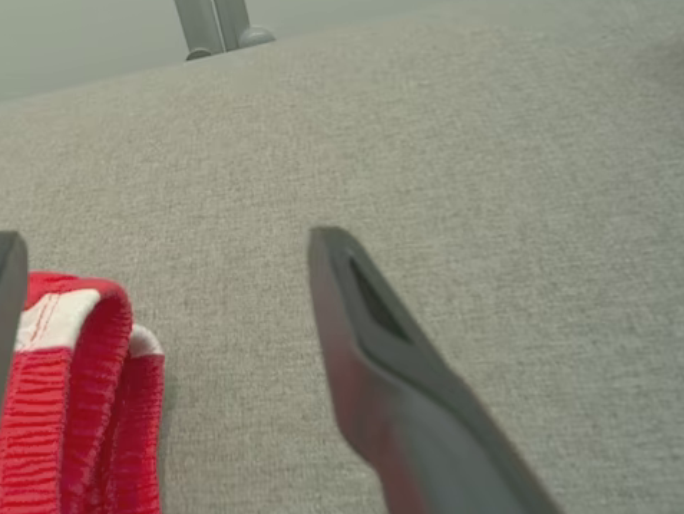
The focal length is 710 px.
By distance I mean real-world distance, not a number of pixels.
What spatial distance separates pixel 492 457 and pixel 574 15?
1.180ft

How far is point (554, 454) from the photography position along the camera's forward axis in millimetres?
213

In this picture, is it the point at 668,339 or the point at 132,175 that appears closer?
the point at 668,339

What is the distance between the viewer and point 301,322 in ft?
0.818

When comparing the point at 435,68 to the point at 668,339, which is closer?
the point at 668,339

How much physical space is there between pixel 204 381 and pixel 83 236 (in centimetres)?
10.2

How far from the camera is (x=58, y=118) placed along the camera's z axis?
0.392 metres

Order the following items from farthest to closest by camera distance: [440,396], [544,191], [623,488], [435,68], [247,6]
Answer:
[247,6] > [435,68] > [544,191] > [623,488] > [440,396]

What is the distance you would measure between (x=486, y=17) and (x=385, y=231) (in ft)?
0.611

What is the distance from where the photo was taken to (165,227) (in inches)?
11.54

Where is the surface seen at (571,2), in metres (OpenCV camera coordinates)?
(0.118, -0.135, 0.406)

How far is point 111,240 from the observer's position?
0.952 ft

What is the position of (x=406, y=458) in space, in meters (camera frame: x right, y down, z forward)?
(0.006, 0.021, 0.080)

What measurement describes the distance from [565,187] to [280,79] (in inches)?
6.46

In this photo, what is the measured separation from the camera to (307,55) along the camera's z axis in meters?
0.408

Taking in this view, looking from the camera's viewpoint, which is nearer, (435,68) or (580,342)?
(580,342)

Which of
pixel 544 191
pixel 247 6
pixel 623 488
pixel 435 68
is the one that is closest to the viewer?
pixel 623 488

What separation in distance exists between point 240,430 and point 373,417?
5.67 inches

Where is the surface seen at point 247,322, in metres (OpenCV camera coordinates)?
(-0.033, 0.023, 0.251)

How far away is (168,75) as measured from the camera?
0.421m

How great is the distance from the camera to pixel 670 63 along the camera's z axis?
34.1 centimetres

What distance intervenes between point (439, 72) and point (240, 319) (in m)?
0.178

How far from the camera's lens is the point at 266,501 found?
0.681 feet
